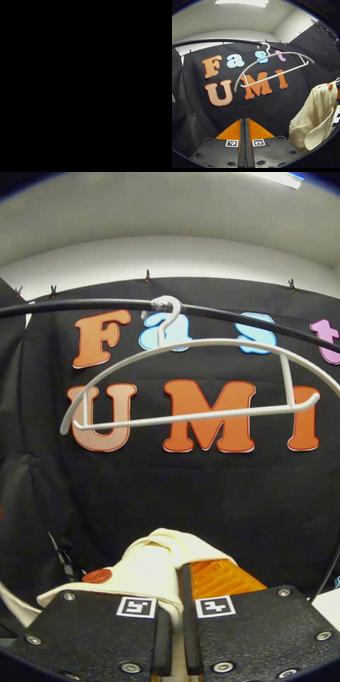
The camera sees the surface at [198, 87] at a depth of 66 centimetres.
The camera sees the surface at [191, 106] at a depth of 53 centimetres.
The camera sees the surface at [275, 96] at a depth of 79 centimetres.
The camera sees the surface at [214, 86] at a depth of 68 centimetres.
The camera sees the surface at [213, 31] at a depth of 127 centimetres.
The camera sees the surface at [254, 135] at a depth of 7 centimetres.
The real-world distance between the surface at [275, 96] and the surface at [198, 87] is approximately 88 centimetres.
